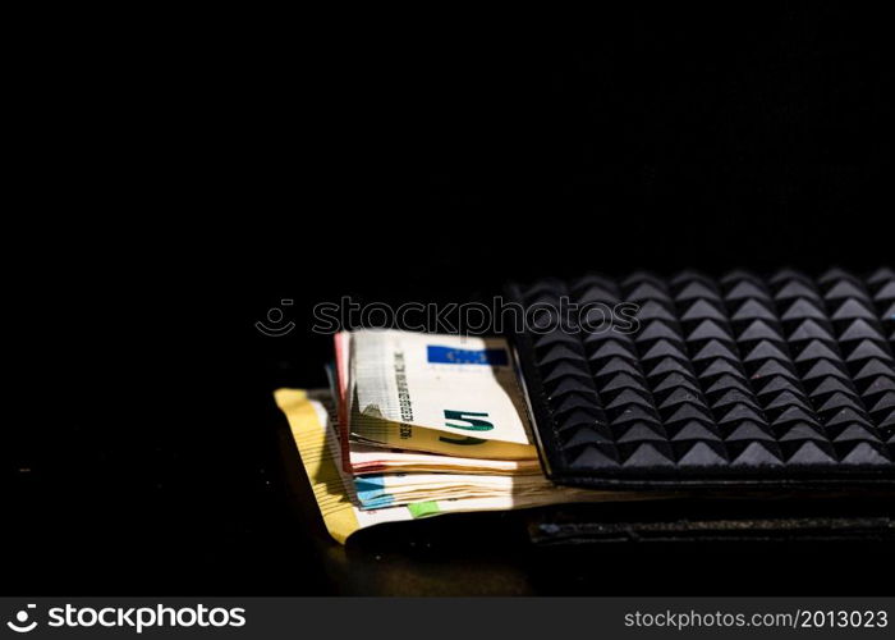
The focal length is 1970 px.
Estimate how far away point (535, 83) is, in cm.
39.5
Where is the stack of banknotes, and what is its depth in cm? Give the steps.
Pixel: (421, 430)
Endpoints: (287, 415), (655, 496)
Size in the image = √((655 - 287)² + (496 - 415)²) = 377 px
Real size ≈ 6.7 cm
Depth = focal length × real size / size in the image = 1970 × 6.7 / 377 = 35.0 cm
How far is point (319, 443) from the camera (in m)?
0.365
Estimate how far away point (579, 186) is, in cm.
40.7
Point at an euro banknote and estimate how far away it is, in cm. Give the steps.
Pixel: (343, 485)
Endpoints: (301, 455), (661, 497)
Size in the image = √((661 - 301)² + (497 - 455)²) = 362 px
Real size ≈ 6.5 cm
Depth = focal length × real size / size in the image = 1970 × 6.5 / 362 = 35.4 cm
